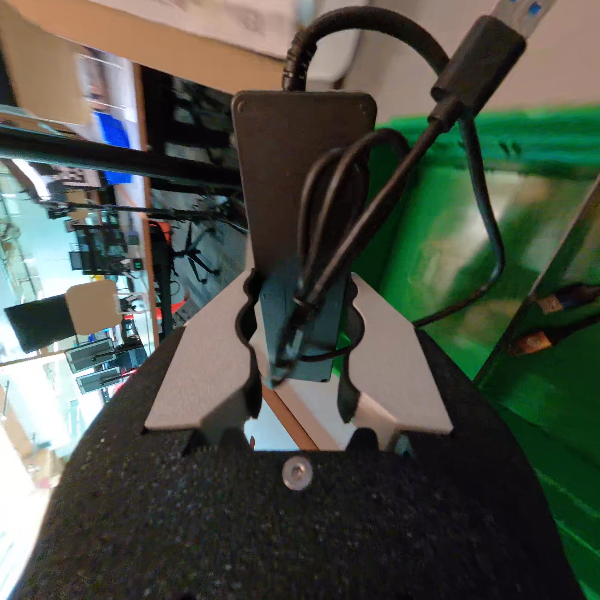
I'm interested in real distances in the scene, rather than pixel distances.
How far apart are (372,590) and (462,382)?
5.5 centimetres

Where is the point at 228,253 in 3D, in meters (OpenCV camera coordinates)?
(-0.622, -0.400, 2.183)

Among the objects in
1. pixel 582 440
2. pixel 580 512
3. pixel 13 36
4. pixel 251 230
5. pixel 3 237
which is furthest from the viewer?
pixel 3 237

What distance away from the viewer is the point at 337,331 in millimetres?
145

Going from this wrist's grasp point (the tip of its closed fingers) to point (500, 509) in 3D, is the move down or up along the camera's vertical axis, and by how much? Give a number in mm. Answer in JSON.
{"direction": "down", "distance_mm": 55}

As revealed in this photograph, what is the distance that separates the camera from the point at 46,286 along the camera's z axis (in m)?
4.12

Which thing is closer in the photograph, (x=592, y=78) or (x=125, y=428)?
(x=125, y=428)

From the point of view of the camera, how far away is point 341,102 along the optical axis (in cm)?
7.8

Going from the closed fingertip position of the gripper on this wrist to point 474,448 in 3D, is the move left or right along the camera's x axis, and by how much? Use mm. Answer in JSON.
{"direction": "right", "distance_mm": 40}

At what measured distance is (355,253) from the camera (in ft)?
0.32

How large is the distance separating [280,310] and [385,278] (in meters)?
0.20

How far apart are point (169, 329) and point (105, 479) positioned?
6.514ft

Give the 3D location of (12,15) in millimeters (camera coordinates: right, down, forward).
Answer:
(-956, -944, 836)

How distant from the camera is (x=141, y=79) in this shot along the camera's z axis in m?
1.11

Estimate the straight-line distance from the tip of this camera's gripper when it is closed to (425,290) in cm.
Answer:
17.7

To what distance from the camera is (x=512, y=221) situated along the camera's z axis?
0.21 m

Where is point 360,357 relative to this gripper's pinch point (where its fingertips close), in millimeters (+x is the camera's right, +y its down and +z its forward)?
(19, 33, -72)

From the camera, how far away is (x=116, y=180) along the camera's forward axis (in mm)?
1351

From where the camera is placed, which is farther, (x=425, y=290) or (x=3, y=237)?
(x=3, y=237)

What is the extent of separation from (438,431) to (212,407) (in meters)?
0.06

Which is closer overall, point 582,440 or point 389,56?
point 582,440

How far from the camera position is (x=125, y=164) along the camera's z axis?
1.717 feet

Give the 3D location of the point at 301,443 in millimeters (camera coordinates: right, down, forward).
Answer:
(3, 271, 475)

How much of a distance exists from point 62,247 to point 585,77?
5.52 metres

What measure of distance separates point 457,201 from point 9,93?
151.5 cm

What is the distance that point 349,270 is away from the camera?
0.12m

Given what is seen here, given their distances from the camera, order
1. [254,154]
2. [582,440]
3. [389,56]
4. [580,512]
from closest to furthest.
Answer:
1. [254,154]
2. [580,512]
3. [582,440]
4. [389,56]
